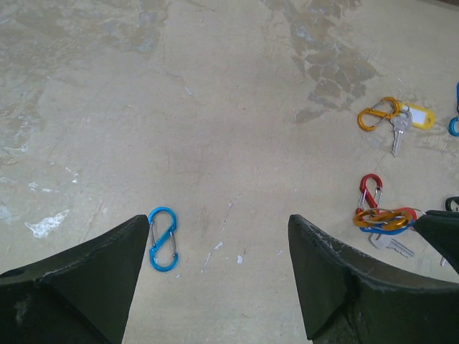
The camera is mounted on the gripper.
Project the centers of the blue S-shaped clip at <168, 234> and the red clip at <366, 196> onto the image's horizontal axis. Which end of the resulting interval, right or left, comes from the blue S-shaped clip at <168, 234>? left
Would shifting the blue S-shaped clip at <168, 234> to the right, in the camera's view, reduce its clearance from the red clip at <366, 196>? yes
